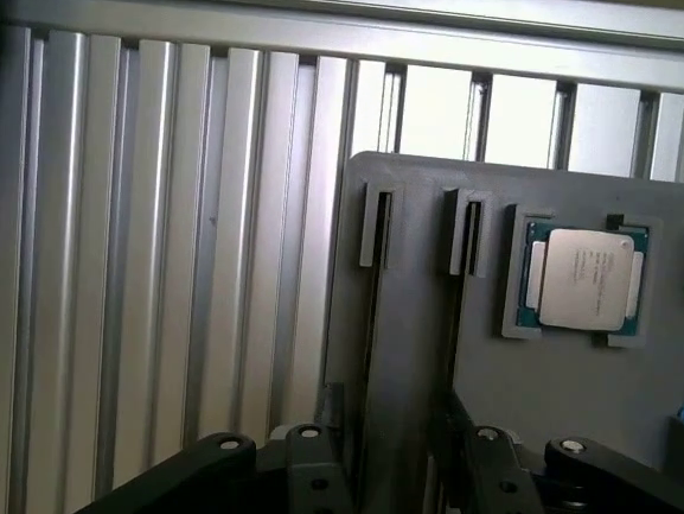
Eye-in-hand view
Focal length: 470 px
In camera coordinates, the processor chip at (x=583, y=281) has a depth of 0.196m.
How much farther point (x=320, y=48) is than point (x=387, y=241) from the camera: 0.028m.
The image puts the holder at (x=416, y=330) at a depth of 0.209m.
